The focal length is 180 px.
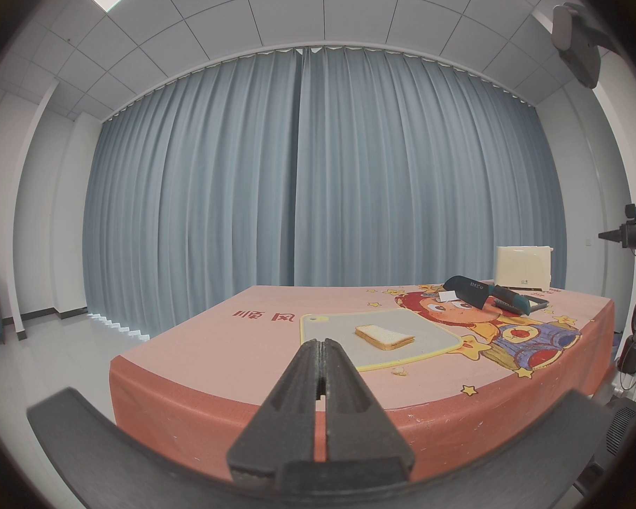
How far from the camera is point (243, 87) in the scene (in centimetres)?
117.7

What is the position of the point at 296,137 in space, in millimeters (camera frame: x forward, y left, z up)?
(1180, 154, 851)

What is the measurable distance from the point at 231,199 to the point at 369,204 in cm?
97.0

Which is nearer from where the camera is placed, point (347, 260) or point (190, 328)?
point (190, 328)

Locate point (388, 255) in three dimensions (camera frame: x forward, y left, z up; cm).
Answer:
(118.2, -47.2, -0.4)

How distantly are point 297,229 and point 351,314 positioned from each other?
84.6 centimetres

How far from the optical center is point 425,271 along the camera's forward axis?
3.924 ft

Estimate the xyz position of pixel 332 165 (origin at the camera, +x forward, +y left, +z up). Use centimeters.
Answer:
(117.9, -10.1, 61.2)

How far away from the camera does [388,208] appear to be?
117.1 cm

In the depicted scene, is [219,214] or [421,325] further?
[219,214]

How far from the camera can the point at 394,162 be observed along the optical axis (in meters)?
1.165

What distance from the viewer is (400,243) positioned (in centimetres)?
117.8

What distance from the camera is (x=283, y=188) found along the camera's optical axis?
1168 mm

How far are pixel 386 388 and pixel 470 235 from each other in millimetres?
1515

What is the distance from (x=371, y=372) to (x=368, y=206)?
3.682 feet

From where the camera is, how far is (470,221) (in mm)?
1154

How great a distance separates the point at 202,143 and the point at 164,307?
1.449m

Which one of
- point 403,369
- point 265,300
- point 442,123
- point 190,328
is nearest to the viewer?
point 403,369

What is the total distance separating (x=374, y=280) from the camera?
1198 millimetres

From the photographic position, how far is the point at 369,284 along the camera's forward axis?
1200mm

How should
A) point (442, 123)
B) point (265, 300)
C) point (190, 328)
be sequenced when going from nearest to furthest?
point (190, 328), point (265, 300), point (442, 123)

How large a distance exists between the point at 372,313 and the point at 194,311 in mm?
1456

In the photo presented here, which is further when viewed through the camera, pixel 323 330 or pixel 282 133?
pixel 282 133
